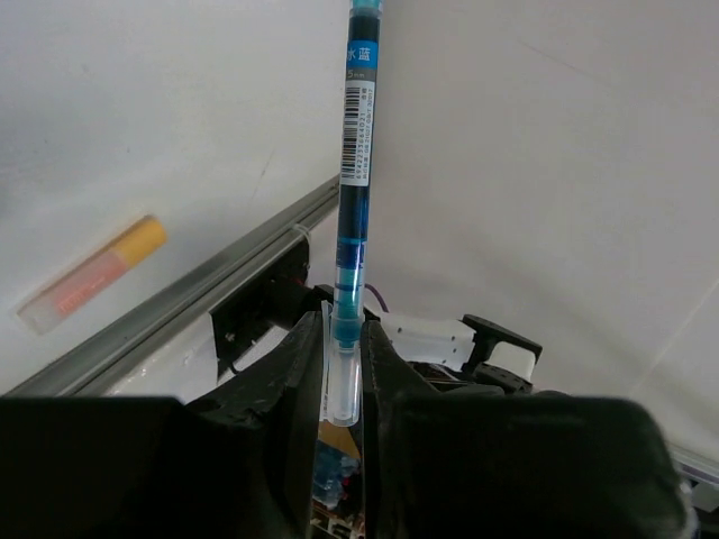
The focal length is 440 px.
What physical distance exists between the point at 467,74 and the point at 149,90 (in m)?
0.45

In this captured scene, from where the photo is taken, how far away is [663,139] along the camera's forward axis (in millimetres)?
555

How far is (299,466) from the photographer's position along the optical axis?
0.09 metres

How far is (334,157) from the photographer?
644 millimetres

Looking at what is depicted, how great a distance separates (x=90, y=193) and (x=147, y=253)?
0.209ft

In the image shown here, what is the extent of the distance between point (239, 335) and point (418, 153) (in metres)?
0.40

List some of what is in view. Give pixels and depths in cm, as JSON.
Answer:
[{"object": "orange stick", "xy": [97, 273], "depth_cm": 32.1}, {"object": "blue pen", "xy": [357, 146], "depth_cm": 12.9}]

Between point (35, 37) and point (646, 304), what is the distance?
2.523ft

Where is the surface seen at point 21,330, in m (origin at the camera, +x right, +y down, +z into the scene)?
(-0.230, 0.039, 0.297)

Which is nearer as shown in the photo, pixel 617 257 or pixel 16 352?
pixel 16 352

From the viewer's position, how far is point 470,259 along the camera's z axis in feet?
2.50

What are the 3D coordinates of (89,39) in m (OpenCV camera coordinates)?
(-0.168, -0.145, 0.271)

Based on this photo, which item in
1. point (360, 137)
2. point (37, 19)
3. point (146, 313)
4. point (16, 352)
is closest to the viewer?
point (360, 137)

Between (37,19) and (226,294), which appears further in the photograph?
(226,294)

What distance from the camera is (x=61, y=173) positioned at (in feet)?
0.93

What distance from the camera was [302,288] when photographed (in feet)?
1.84

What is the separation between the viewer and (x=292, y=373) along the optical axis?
9.2cm

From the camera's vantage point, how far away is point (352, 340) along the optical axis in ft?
0.47
